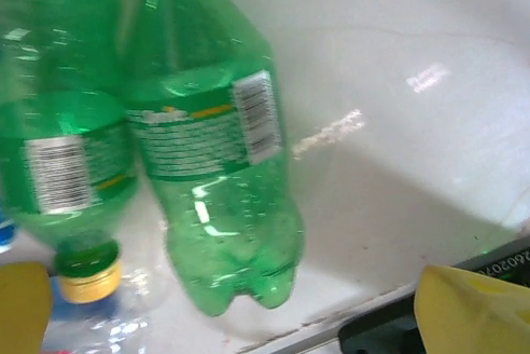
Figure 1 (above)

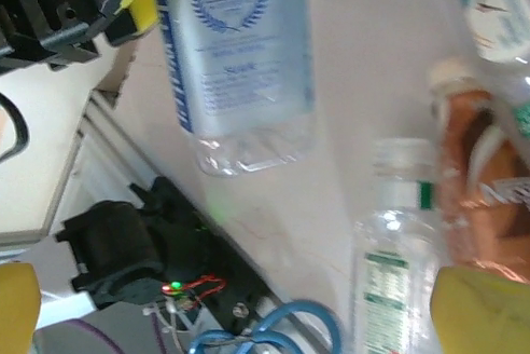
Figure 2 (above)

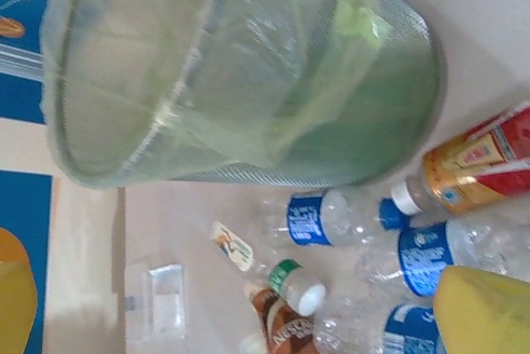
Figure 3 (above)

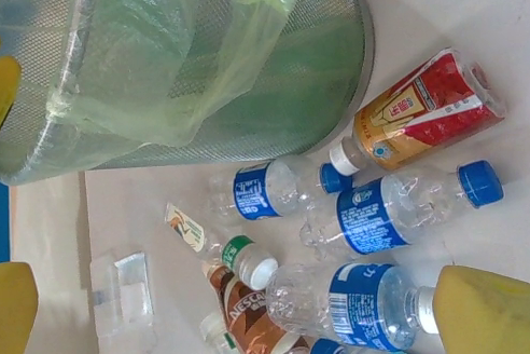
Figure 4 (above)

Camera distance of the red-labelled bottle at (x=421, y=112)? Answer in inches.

Its depth is about 11.8 in.

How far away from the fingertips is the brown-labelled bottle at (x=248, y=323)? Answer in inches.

My estimate: 13.8 in.

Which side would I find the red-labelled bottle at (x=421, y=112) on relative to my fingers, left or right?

Right!

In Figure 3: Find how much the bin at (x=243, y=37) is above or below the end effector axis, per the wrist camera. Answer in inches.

Go 0.8 in up.

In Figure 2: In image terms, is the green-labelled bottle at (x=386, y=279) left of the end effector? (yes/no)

No.

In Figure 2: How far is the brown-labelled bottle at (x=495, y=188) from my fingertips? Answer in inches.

Distance is 8.2 in.

